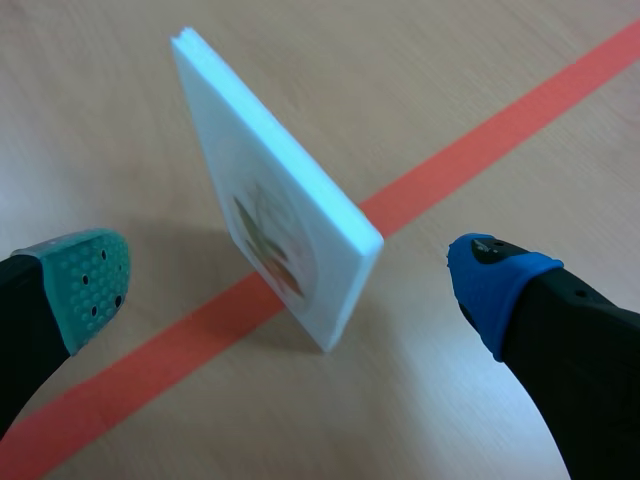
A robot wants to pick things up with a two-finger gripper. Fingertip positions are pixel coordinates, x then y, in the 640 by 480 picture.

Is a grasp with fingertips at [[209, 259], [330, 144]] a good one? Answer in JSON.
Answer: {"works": true}

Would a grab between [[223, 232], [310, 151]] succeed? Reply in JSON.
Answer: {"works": true}

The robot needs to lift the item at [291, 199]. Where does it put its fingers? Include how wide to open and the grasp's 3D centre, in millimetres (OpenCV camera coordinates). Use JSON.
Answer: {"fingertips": [[225, 235], [326, 171]], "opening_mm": 32, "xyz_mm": [-12, -9, 101]}

